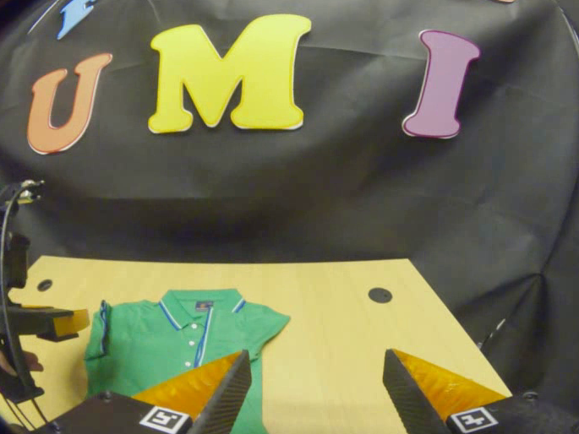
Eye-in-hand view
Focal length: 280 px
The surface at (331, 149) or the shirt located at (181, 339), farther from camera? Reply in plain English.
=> For the surface at (331, 149) versus the shirt located at (181, 339), the deeper object is the surface at (331, 149).
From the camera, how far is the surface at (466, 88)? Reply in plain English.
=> The surface at (466, 88) has a depth from the camera of 44.0 centimetres.
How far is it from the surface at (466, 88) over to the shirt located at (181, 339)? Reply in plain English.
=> Measured point to point, the surface at (466, 88) and the shirt located at (181, 339) are 80.3 centimetres apart.
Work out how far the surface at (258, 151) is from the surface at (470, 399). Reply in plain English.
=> The straight-line distance between the surface at (258, 151) and the surface at (470, 399) is 56.5 centimetres.
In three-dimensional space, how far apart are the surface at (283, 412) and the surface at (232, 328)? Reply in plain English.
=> The surface at (283, 412) and the surface at (232, 328) are 20.0 centimetres apart.
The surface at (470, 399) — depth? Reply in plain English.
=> The surface at (470, 399) lies at roughly 6.5 centimetres from the camera.
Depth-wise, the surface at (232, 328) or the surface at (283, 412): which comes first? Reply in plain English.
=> Between the surface at (232, 328) and the surface at (283, 412), the one more in the foreground is the surface at (283, 412).
